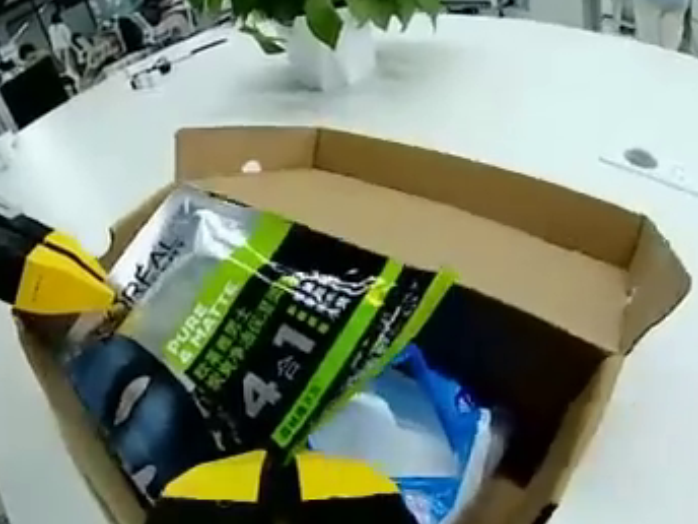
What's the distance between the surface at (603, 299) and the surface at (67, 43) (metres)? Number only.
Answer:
6.443
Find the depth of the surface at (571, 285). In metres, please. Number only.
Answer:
0.199
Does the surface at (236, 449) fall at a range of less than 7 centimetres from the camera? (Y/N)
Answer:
N
